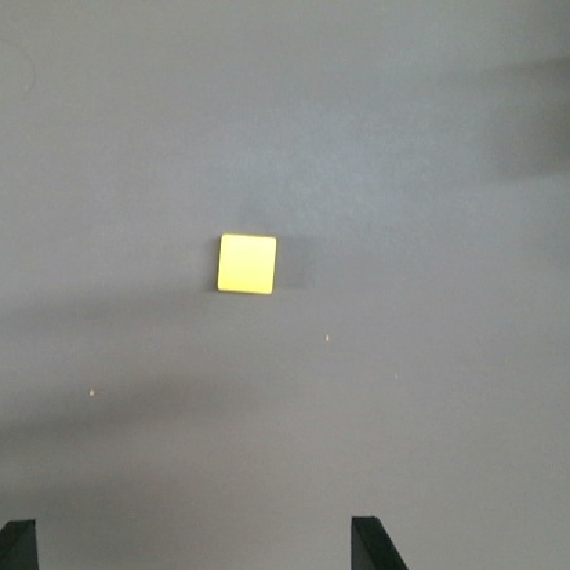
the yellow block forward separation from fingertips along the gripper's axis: 32 cm
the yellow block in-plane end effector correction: Right by 3 cm / up by 8 cm
